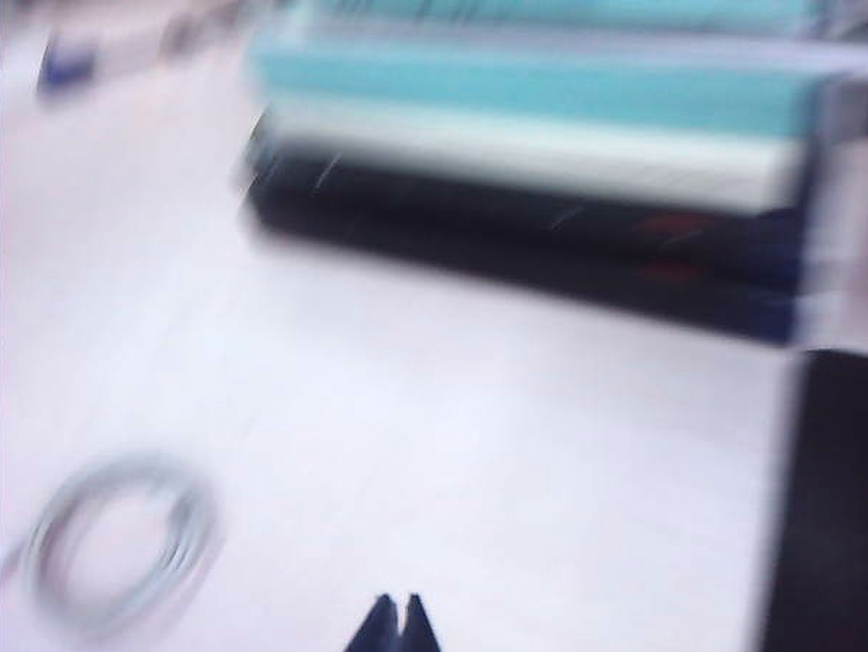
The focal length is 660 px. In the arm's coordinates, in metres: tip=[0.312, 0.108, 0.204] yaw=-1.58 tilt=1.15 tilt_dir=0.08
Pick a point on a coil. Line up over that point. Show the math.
Coil: at (119, 543)
Where the gripper would land: below the image
Gap right in the image ≈ -0.186 m
Gap up in the image ≈ 0.067 m
Image right, in the arm's axes = (cos(yaw), sin(yaw)) = (cos(-1.58), sin(-1.58)) = (-0.009, -1.000)
Image up, in the arm's axes = (-sin(yaw), cos(yaw)) = (1.000, -0.009)
Move = gap right * image right + gap up * image up = -0.186 * (-0.009, -1.000) + 0.067 * (1.000, -0.009) = (0.069, 0.185) m
New position = tip + move = (0.312, 0.108) + (0.069, 0.185) = (0.381, 0.293) m
Distance to move = sqrt(0.069^2 + 0.185^2) = 0.197 m
Lined up before the move (within 0.02 m)? 0.197 >= 0.02, so no
